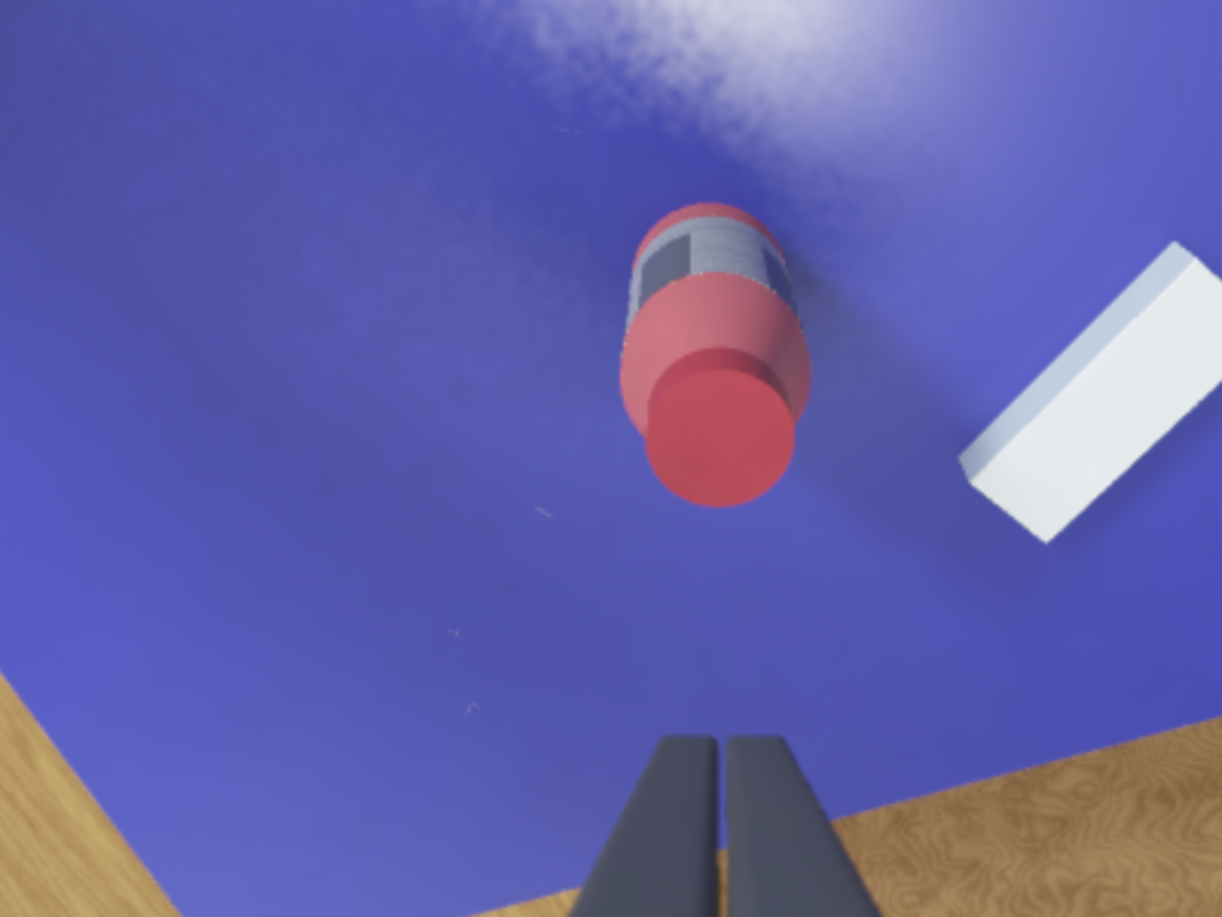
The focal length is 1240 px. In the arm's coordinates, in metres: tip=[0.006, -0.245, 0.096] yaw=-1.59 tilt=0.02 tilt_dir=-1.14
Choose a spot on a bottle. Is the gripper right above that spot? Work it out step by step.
Bottle: pixel (713, 356)
Going straight down, the gripper lands at: (706, 412)
Gap right in the image ≈ 0.002 m
Gap up in the image ≈ 0.009 m
Image right, in the arm's axes = (cos(yaw), sin(yaw)) = (cos(-1.59), sin(-1.59)) = (-0.019, -1.000)
Image up, in the arm's axes = (-sin(yaw), cos(yaw)) = (1.000, -0.019)
Move = gap right * image right + gap up * image up = 0.002 * (-0.019, -1.000) + 0.009 * (1.000, -0.019) = (0.009, -0.002) m
Target = tip + move = (0.006, -0.245) + (0.009, -0.002) = (0.015, -0.247) m
Distance to move = sqrt(0.009^2 + (-0.002)^2) = 0.009 m
Lined up (within 0.02 m)? 0.009 < 0.02, so yes
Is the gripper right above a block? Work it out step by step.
Block: pixel (1113, 392)
Going straight down, the gripper lands at: (706, 412)
Gap right in the image ≈ 0.113 m
Gap up in the image ≈ -0.035 m
Image right, in the arm's axes = (cos(yaw), sin(yaw)) = (cos(-1.59), sin(-1.59)) = (-0.019, -1.000)
Image up, in the arm's axes = (-sin(yaw), cos(yaw)) = (1.000, -0.019)
Move = gap right * image right + gap up * image up = 0.113 * (-0.019, -1.000) + (-0.035) * (1.000, -0.019) = (-0.037, -0.112) m
Target = tip + move = (0.006, -0.245) + (-0.037, -0.112) = (-0.031, -0.357) m
Distance to move = sqrt((-0.037)^2 + (-0.112)^2) = 0.118 m
Lined up (within 0.02 m)? 0.118 >= 0.02, so no
